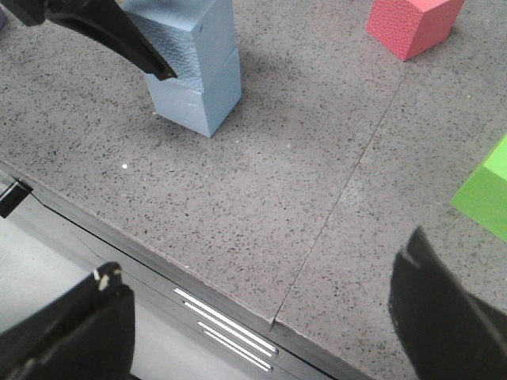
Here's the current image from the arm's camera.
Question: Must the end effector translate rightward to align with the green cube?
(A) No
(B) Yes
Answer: (B) Yes

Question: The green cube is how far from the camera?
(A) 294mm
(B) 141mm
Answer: (A) 294mm

